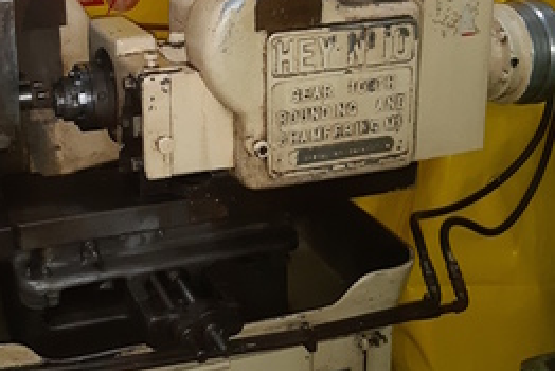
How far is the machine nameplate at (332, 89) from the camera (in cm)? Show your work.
Opposite edges: (341, 25), (341, 175)
Actual size ≈ 28.3 cm
Size in pixels = 175 − 25 = 150 px
Focal length ≈ 830 px
Depth = focal length × actual size ÷ size in pixels = 830 × 28.3 ÷ 150 = 156.6 cm
